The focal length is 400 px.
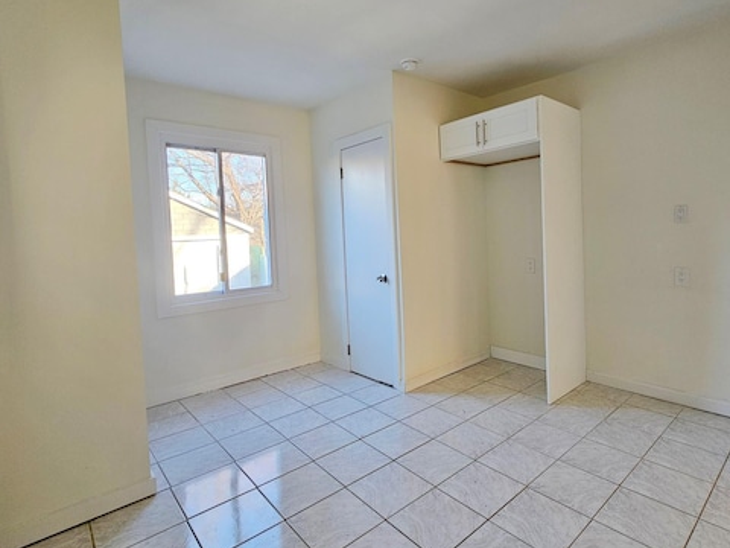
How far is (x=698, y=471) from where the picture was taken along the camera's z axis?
1863 millimetres

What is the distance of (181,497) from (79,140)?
1744mm

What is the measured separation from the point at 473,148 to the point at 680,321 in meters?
1.91

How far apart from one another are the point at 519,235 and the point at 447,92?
1403 millimetres

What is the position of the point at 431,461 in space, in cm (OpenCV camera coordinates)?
(38, 102, 221)

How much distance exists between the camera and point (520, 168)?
333 cm

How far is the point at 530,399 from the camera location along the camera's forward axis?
2.83 m

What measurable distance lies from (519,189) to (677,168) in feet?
3.99

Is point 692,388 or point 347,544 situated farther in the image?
point 692,388

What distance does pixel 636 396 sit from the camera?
2.70 meters

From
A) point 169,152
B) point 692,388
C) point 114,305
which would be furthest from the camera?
point 169,152

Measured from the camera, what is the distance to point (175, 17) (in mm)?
2259

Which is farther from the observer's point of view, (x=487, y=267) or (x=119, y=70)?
(x=487, y=267)

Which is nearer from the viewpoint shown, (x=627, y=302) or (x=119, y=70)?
(x=119, y=70)

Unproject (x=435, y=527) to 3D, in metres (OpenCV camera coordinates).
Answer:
(0.32, 1.08, 1.73)

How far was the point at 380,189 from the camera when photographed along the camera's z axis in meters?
3.17

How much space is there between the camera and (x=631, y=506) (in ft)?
5.57

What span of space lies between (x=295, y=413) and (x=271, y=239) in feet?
5.21

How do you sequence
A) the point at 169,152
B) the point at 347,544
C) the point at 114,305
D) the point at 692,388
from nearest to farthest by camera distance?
the point at 347,544 → the point at 114,305 → the point at 692,388 → the point at 169,152

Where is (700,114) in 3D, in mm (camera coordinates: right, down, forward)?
(2141, -1013, 2227)

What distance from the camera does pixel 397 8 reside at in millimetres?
2085

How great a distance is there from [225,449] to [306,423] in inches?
19.6

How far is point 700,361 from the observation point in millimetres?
2392
